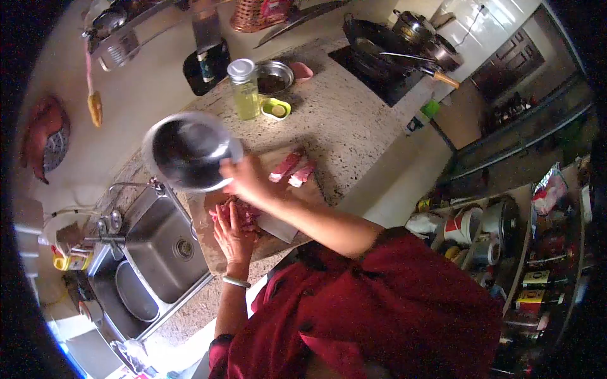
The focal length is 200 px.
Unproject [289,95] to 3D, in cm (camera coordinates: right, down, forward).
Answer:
(-6.7, -30.6, 66.0)

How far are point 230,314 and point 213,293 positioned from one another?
19.9 cm

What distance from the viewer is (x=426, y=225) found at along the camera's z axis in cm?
104.8

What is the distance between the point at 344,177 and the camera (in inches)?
24.36

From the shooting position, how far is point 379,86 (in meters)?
0.744

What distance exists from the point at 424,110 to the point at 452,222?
1.016 meters

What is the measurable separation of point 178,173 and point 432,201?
1.452 m

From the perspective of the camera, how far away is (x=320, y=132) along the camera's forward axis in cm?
64.6

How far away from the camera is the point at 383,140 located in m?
0.680

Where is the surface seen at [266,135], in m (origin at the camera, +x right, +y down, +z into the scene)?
(-0.134, -0.145, 0.615)

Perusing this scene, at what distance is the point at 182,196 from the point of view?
1.688ft

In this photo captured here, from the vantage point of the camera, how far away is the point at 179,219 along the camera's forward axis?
63.1 cm

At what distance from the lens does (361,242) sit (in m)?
0.301

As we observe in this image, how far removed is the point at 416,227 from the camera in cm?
112.8

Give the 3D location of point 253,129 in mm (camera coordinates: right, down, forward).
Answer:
(-179, -169, 612)
